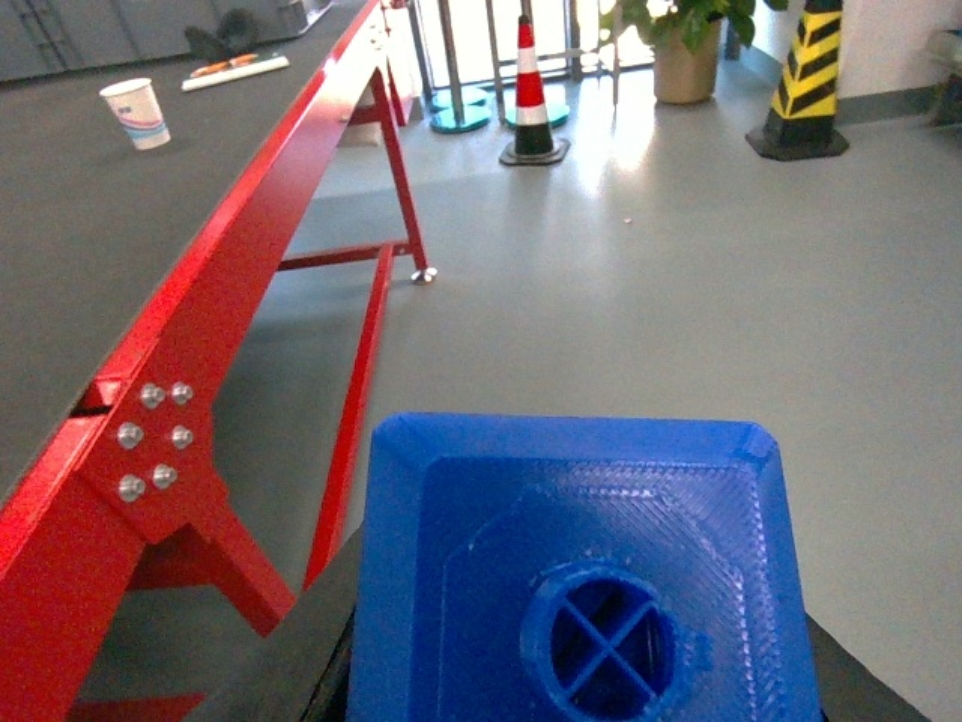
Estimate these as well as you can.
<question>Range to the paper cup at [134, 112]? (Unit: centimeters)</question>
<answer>92.5</answer>
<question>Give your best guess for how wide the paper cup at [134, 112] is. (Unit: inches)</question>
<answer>2.5</answer>
